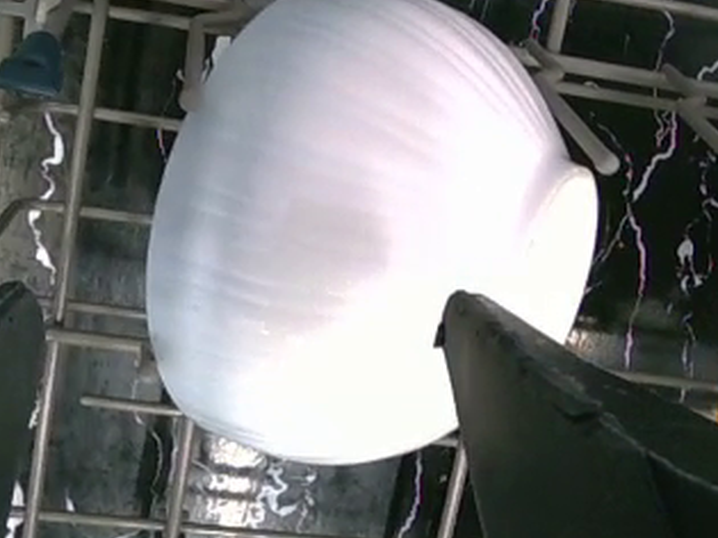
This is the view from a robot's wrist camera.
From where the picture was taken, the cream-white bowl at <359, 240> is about 17.4 centimetres away.
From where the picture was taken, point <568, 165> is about 19.6 centimetres away.
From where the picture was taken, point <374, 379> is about 18.6 centimetres away.
